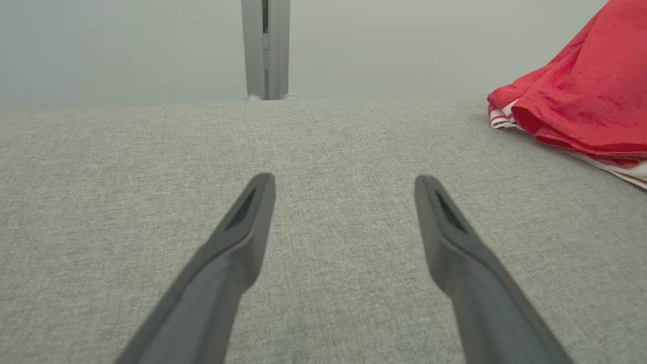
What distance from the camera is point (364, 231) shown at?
195 millimetres

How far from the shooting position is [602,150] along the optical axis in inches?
10.40

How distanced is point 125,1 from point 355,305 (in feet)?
1.920

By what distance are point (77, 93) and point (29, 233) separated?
1.679ft

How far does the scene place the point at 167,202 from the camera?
204 mm

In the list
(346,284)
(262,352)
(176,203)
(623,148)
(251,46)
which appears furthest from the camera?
(251,46)

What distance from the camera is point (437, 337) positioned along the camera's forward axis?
15.0 cm

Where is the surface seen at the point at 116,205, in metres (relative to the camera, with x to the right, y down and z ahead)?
(-0.118, 0.013, 0.200)

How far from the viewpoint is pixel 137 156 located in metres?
0.240

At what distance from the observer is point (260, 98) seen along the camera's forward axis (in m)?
0.673

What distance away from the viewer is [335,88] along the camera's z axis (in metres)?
0.696

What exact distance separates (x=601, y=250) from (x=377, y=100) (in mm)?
228

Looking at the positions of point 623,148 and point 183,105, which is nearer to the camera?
point 623,148

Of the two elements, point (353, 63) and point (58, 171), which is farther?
point (353, 63)

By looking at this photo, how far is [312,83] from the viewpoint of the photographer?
67.7 cm

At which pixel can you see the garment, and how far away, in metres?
(645, 86), 0.257 metres

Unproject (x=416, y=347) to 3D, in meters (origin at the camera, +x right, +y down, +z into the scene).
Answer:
(0.039, 0.069, 0.146)

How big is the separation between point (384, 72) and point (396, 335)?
63.2cm
